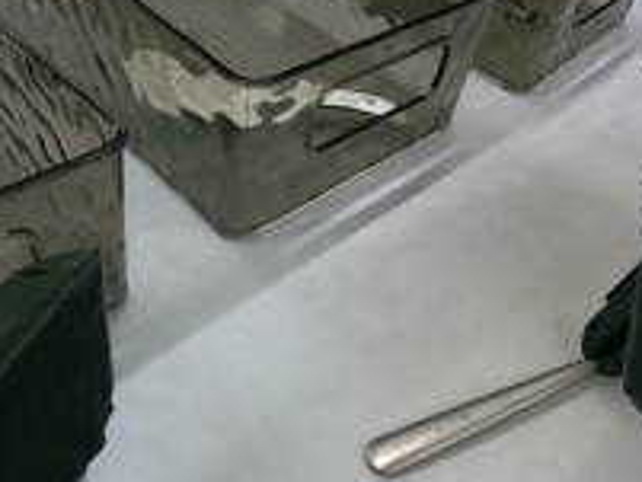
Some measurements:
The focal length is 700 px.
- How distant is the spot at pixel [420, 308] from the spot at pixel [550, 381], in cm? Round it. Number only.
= 5
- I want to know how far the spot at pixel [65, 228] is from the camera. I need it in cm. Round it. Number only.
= 20
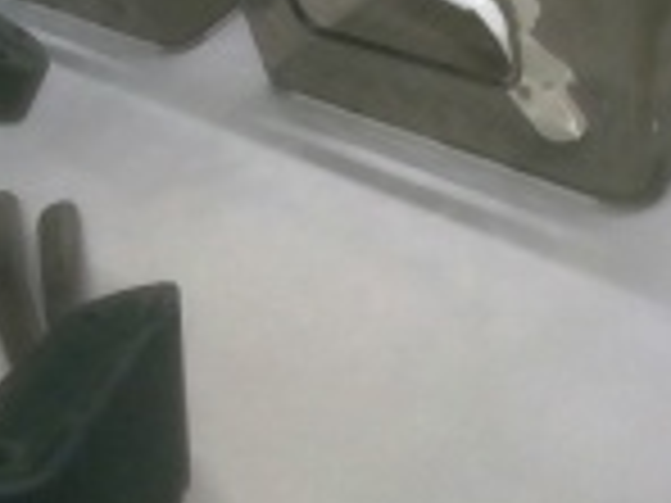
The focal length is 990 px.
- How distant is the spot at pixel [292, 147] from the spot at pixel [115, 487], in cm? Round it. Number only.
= 24
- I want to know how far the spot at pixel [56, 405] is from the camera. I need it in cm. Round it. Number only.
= 8
